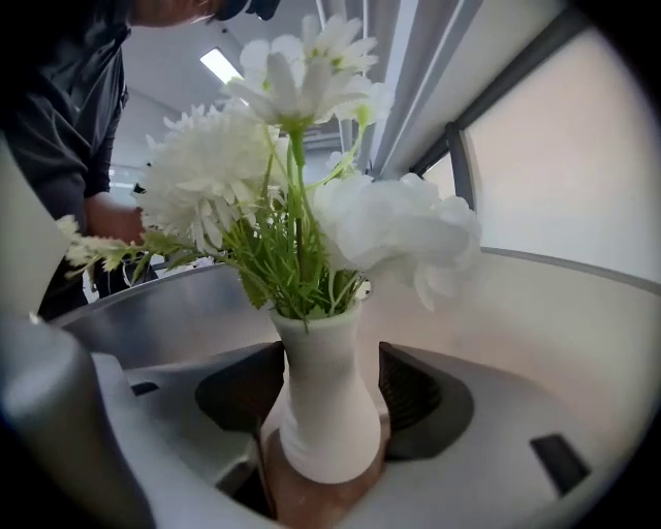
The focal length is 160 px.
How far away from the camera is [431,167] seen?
114.9 cm

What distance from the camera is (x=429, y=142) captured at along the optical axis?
97.1cm

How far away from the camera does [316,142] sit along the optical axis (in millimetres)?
2193

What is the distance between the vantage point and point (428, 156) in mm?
1128

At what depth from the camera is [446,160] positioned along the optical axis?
3.079ft

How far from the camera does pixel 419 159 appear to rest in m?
1.299

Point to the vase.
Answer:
(325,403)

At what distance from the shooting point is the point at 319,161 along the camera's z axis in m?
2.581

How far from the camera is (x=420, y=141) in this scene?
3.207ft
